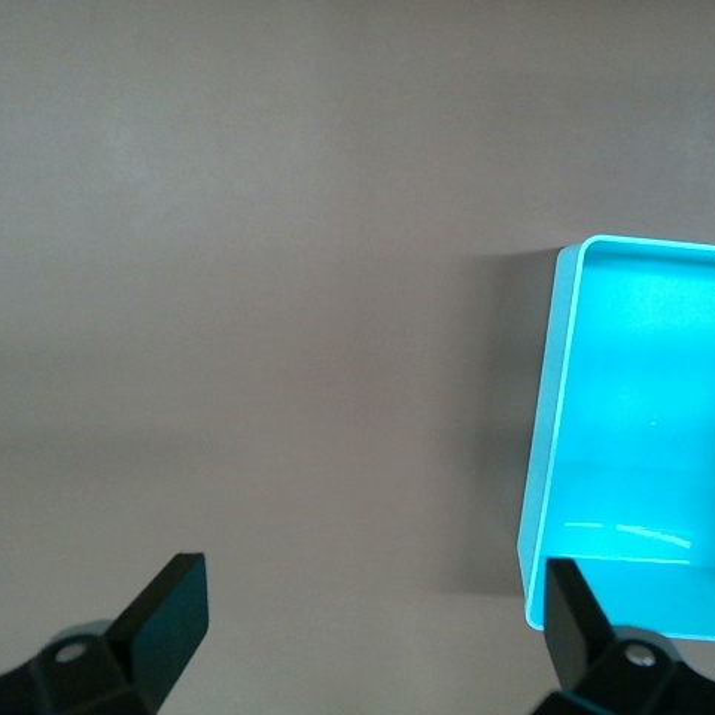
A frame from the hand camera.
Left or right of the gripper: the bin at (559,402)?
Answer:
right
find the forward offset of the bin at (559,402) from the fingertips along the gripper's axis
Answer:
roughly 26.2 cm
